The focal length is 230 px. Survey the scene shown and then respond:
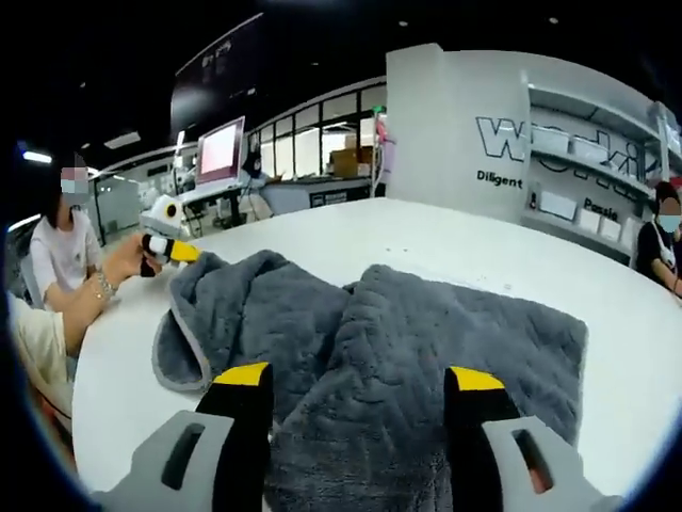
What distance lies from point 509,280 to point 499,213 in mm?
2262

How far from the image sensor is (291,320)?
17.5cm

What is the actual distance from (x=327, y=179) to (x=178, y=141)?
4695mm

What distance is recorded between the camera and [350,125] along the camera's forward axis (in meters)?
3.494

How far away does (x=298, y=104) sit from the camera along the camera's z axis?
13.079 ft

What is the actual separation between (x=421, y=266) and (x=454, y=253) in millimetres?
106

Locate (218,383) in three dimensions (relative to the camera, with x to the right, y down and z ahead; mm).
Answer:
(-59, 51, 76)

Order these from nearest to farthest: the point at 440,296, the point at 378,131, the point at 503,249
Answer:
the point at 440,296
the point at 503,249
the point at 378,131

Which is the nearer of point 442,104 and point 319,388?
point 319,388

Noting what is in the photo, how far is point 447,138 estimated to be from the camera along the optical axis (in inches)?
82.43

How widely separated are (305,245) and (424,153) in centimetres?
241.8

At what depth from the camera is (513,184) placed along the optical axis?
6.014ft

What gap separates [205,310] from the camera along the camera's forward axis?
0.168 metres

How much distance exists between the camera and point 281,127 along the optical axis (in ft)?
15.518

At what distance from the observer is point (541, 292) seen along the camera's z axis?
27.7cm

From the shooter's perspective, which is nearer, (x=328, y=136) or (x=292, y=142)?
(x=328, y=136)

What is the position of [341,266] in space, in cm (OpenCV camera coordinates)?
(-2.0, -0.1, 37.8)

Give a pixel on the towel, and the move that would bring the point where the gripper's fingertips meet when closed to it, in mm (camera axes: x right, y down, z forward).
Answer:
(426, 331), offset (50, -1, 50)
